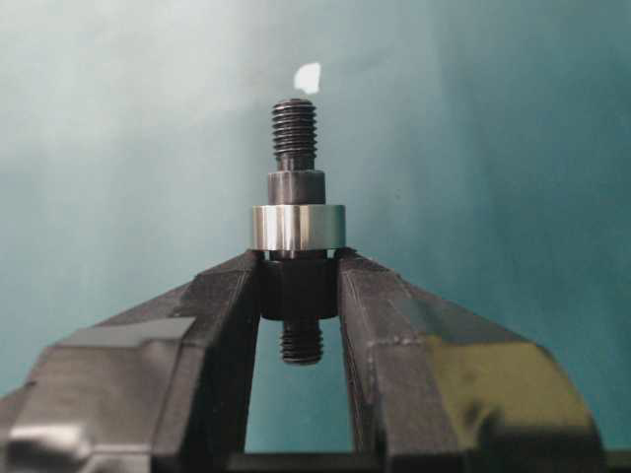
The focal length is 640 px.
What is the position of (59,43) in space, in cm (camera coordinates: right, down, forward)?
(-11.9, -9.5, 30.2)

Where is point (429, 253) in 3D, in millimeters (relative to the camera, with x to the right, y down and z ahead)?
(44, 3, 238)

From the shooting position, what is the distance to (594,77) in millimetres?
247

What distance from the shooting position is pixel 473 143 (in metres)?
0.247

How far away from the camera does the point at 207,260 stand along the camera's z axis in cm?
25.1

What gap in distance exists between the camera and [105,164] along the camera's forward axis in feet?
0.895

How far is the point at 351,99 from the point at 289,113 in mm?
120

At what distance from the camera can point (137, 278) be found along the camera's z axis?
0.257m

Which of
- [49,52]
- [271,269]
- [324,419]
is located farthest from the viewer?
[49,52]

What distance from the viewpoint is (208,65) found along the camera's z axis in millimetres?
282

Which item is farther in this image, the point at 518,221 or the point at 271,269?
the point at 518,221

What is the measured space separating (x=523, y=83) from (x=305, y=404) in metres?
0.150

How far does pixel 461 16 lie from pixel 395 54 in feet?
0.105

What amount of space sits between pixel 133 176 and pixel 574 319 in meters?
0.180

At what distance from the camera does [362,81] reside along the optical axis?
266 millimetres

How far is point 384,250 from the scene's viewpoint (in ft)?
0.793

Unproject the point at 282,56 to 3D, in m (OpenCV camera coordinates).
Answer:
(-0.013, -0.082, 0.278)

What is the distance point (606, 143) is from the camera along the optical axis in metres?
0.237

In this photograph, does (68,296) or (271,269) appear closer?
(271,269)

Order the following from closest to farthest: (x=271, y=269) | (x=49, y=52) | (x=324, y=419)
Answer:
(x=271, y=269), (x=324, y=419), (x=49, y=52)

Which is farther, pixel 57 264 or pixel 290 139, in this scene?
pixel 57 264

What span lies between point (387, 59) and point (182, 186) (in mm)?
100

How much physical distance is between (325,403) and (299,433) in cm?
1.4
